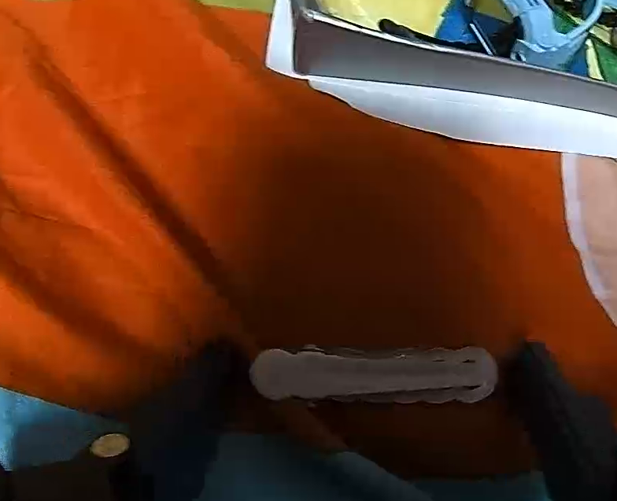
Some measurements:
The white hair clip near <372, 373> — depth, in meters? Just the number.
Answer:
0.11
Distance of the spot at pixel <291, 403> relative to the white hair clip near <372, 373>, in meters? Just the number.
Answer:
0.02
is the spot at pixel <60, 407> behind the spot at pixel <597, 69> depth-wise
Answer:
No.
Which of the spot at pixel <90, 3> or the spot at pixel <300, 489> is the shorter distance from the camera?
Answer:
spot at pixel <300, 489>
